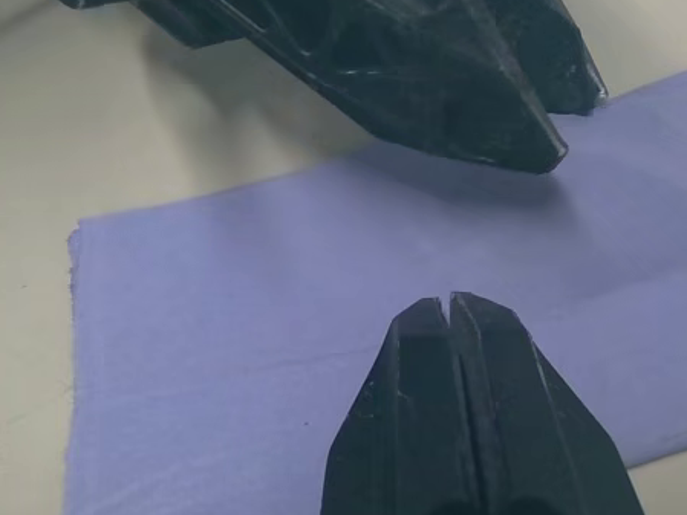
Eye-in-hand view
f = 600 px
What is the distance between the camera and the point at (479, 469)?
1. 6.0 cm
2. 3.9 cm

1

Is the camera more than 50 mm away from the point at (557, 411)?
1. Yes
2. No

1

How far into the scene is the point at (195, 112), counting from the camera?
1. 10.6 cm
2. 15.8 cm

2

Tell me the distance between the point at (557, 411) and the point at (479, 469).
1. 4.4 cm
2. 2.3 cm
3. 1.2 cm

3

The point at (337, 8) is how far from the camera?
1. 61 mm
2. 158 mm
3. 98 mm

3

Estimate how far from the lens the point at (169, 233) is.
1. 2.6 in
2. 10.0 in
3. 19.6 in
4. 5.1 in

4

